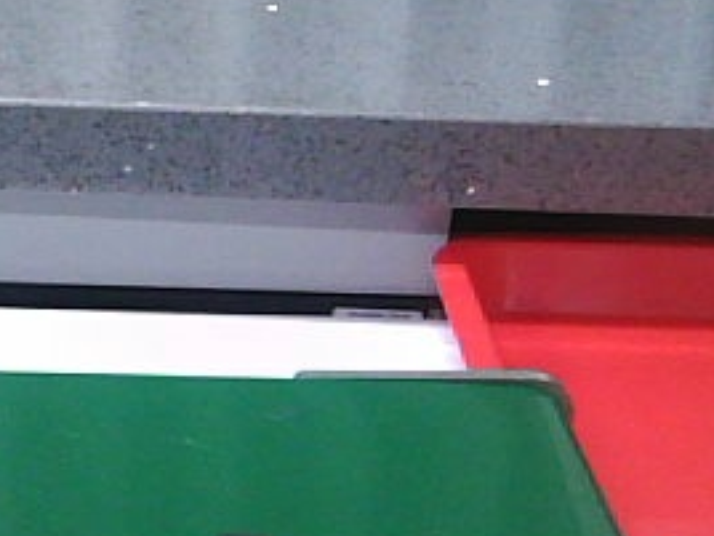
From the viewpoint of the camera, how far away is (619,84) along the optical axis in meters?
0.573

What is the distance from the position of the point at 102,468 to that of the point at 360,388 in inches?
3.21

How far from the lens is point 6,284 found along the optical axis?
562 millimetres

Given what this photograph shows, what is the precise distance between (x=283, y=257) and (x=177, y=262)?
46 mm

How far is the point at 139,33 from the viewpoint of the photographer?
0.601 meters

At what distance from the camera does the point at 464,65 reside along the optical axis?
0.588 meters

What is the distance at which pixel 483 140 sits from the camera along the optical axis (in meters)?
0.525

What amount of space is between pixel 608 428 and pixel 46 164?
239mm

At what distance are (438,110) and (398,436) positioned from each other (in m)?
0.206

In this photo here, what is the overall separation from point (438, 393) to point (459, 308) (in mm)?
144

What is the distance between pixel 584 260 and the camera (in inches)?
21.96

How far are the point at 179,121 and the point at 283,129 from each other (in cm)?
4.1

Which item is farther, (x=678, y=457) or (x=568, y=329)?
(x=568, y=329)

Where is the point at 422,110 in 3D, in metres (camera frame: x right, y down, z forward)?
(0.025, -0.062, 0.527)

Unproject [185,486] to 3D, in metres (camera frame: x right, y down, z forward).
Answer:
(-0.043, 0.055, 0.325)

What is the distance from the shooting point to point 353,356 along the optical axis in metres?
0.537

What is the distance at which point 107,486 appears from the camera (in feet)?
1.056

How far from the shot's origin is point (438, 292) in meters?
0.575

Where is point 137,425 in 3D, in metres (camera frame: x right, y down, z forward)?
(-0.059, 0.042, 0.349)
